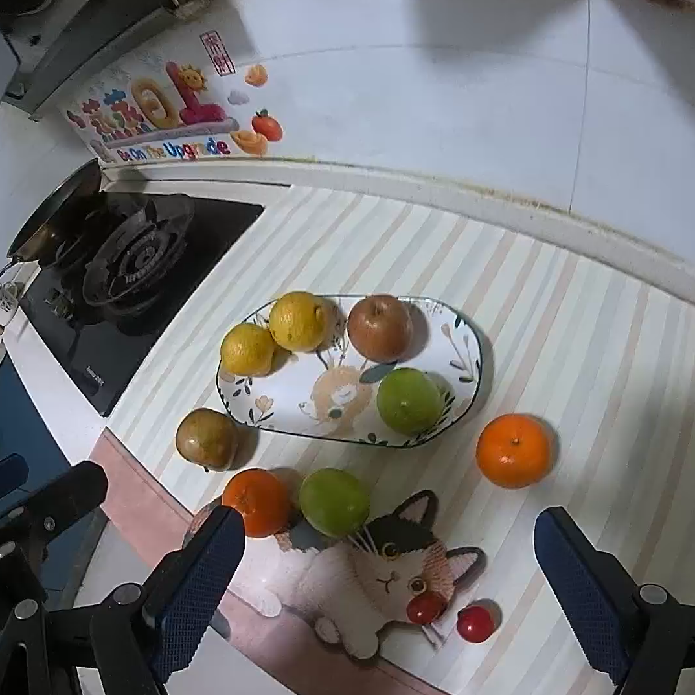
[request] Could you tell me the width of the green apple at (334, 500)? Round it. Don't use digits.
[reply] Six centimetres.
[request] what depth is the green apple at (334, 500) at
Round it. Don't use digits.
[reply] Thirty-two centimetres.
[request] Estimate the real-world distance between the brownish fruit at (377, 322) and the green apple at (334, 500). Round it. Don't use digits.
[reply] Sixteen centimetres.
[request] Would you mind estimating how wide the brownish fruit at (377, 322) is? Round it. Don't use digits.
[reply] Six centimetres.
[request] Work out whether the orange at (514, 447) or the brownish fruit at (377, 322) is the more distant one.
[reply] The brownish fruit.
